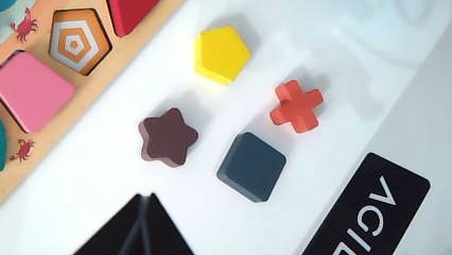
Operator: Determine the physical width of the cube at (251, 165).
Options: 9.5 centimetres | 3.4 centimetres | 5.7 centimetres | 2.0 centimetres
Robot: 3.4 centimetres
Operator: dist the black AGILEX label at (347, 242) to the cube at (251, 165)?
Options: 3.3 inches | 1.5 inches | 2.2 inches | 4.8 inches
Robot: 4.8 inches
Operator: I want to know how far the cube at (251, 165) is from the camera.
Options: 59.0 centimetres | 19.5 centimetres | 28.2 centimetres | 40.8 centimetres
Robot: 28.2 centimetres
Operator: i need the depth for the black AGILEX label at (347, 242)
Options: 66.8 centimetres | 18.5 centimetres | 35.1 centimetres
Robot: 35.1 centimetres
